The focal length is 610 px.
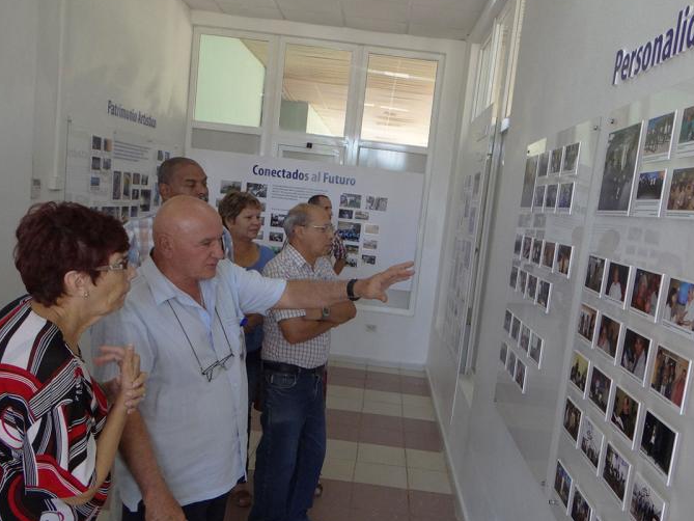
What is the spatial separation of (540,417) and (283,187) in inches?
176

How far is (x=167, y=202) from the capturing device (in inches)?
71.6

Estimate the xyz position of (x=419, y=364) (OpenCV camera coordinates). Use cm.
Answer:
(83, 119, 687)

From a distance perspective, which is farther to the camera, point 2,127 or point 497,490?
point 2,127

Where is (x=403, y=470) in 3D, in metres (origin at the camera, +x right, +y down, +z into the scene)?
(0.39, 1.45, 4.12)

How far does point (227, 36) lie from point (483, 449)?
17.7 feet

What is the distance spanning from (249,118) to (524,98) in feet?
14.2

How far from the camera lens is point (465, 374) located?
400 cm

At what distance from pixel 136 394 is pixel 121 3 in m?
4.31

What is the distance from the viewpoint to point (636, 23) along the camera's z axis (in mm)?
1635

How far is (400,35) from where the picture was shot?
6.55 meters

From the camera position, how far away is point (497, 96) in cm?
413

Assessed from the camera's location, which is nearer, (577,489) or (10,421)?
(10,421)

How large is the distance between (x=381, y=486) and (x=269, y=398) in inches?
57.9

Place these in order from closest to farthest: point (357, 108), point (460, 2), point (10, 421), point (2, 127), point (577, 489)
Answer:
point (10, 421) → point (577, 489) → point (2, 127) → point (460, 2) → point (357, 108)

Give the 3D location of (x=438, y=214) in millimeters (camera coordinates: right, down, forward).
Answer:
(1007, -506, 6646)

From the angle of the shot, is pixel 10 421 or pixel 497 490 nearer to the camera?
pixel 10 421

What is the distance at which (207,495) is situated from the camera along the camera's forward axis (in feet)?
6.02

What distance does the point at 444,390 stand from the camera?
4.99 metres

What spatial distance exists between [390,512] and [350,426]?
1361 mm

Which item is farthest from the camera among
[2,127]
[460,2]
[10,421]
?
[460,2]

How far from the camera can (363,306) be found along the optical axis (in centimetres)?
682

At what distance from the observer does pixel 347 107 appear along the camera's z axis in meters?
6.72
